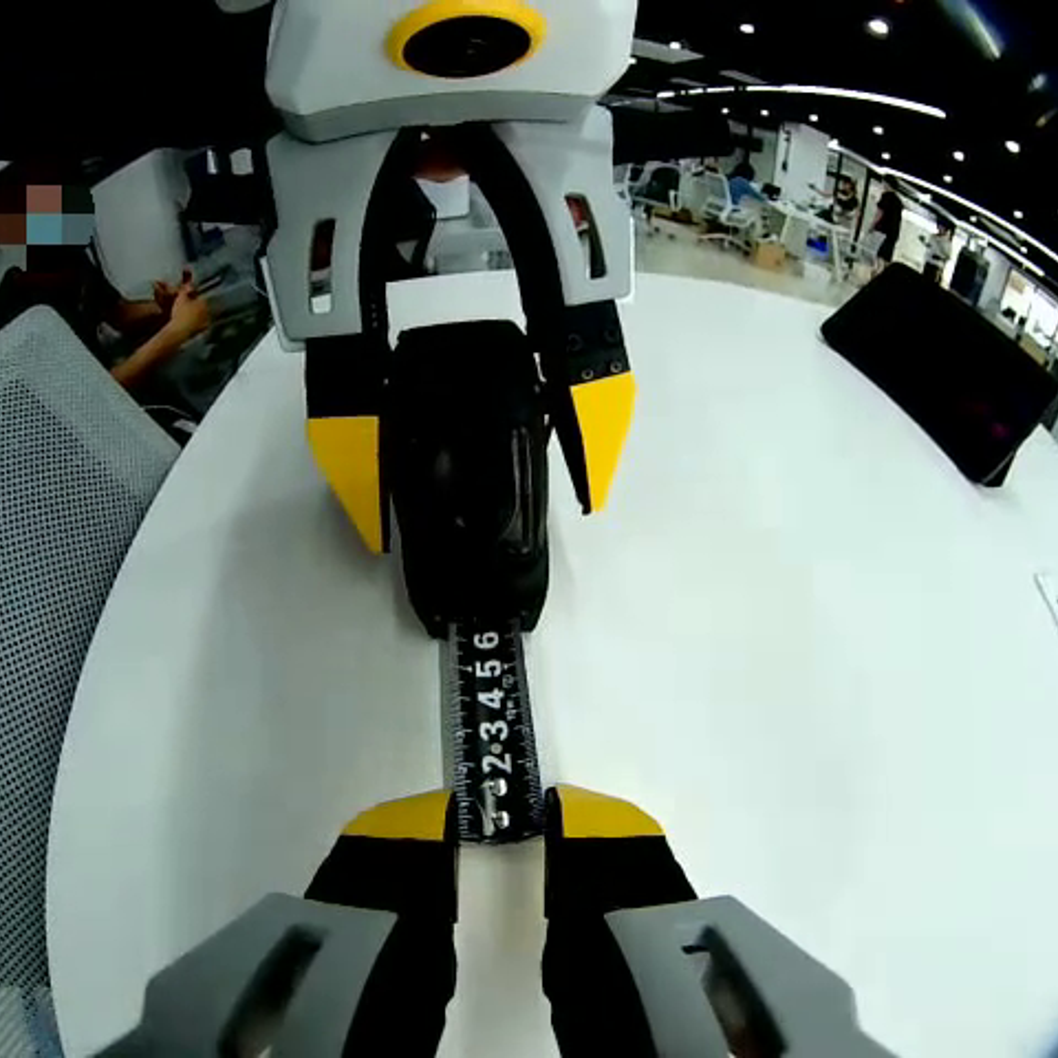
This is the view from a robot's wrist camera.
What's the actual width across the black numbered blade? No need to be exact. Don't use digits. two centimetres
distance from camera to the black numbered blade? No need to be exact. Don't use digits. fourteen centimetres
